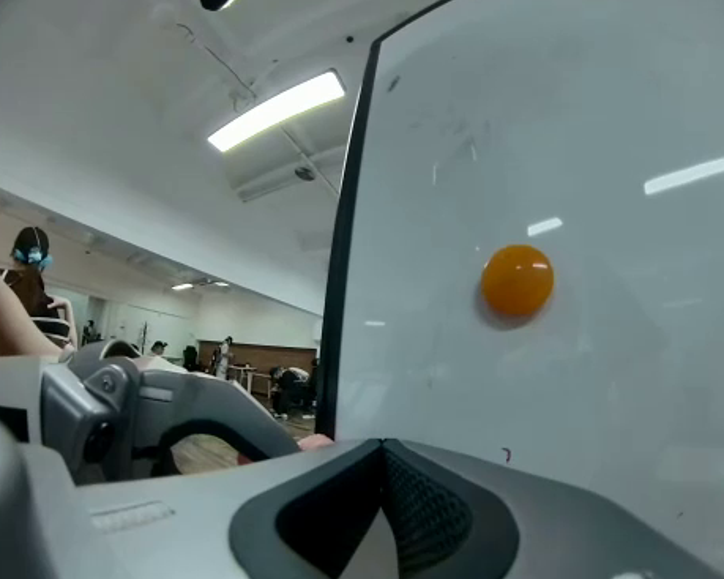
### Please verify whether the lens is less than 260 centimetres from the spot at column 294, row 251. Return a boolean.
False

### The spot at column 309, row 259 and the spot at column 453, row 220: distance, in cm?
Roughly 495.5 centimetres in a straight line.

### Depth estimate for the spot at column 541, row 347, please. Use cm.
The depth is 8.0 centimetres.

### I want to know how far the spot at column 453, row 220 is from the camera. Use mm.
About 126 millimetres from the camera.

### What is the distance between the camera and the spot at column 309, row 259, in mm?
I'd estimate 4916 millimetres.

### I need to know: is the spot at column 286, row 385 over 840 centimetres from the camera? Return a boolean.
False

